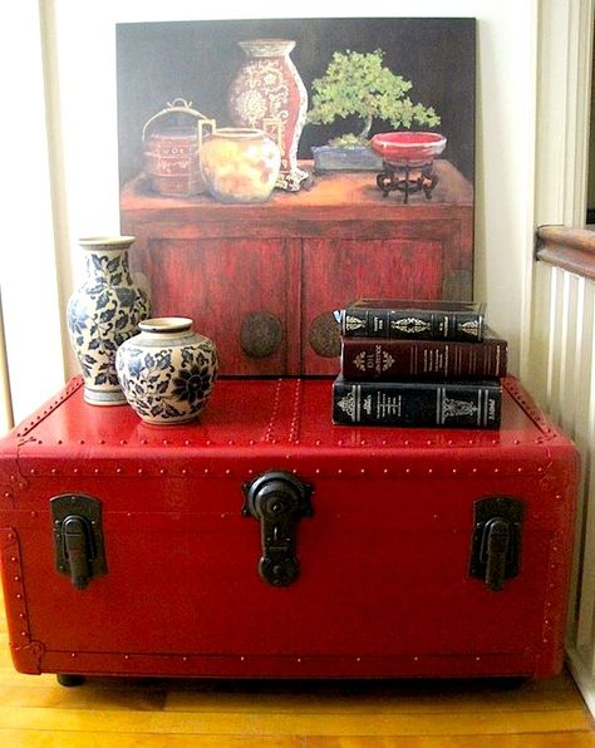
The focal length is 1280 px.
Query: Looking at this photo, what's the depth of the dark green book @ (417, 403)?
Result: 1.80 metres
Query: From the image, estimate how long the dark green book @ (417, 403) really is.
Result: 0.24 metres
